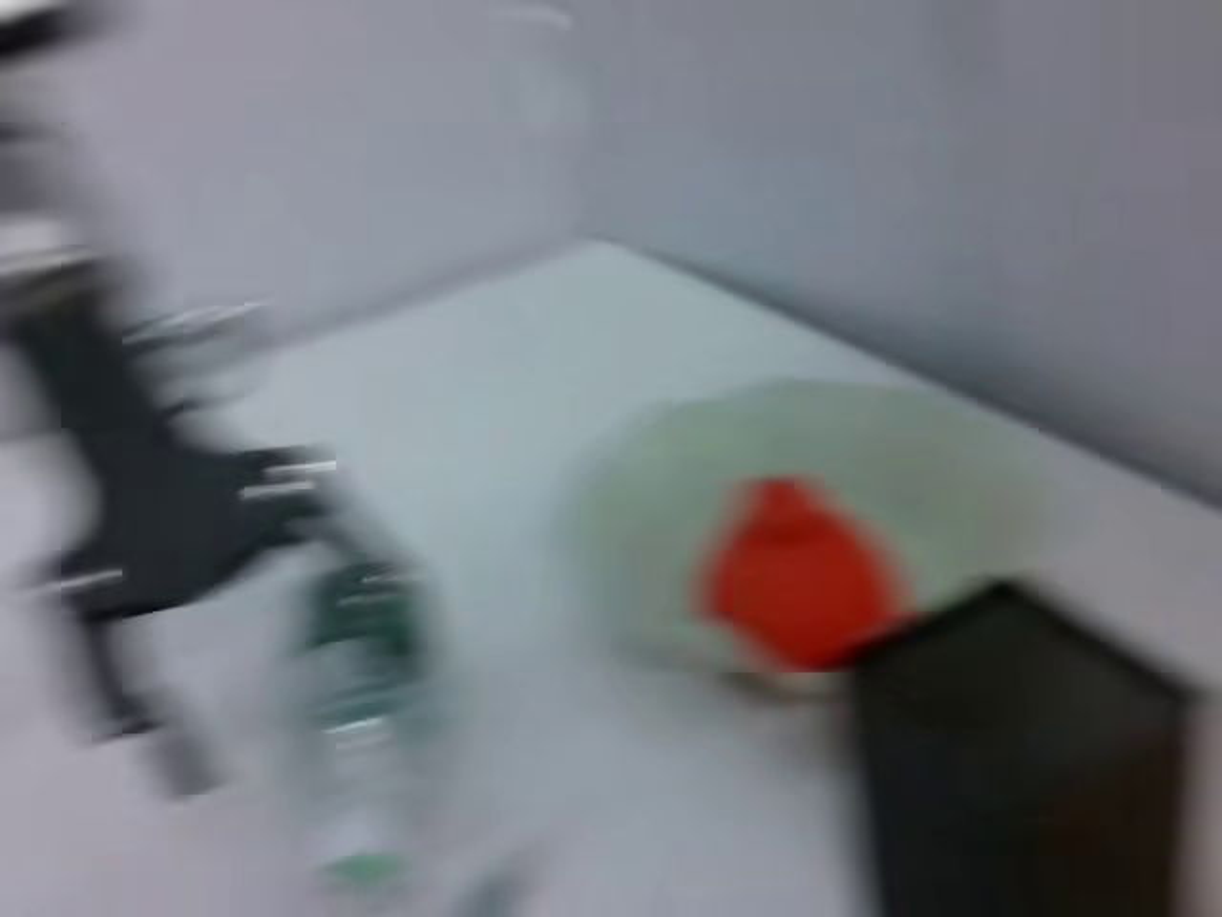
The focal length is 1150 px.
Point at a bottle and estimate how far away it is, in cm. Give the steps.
Location: (371, 782)
Opposite edges: (294, 739), (438, 739)
Apparent span = 438 - 294 = 144 px
Physical span ≈ 6.4 cm
Depth = focal length · physical span / apparent span = 1150 · 6.4 / 144 = 51.1 cm
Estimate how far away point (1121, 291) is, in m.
0.555
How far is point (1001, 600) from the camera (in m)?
0.348
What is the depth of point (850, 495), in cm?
57.5
